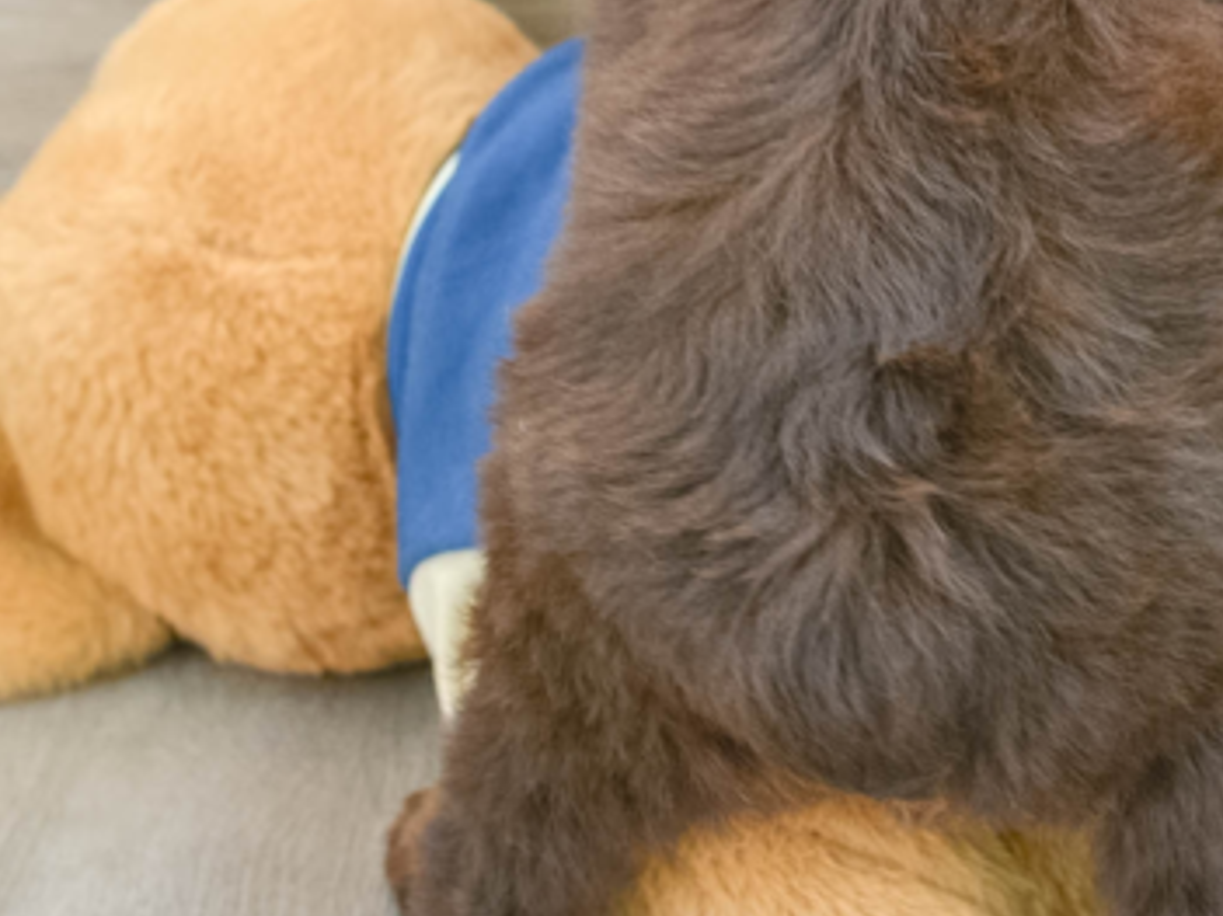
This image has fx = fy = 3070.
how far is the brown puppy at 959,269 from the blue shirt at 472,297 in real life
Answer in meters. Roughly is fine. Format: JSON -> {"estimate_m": 0.14}
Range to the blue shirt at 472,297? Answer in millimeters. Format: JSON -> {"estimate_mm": 558}
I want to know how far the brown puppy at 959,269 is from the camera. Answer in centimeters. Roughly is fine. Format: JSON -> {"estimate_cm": 45}
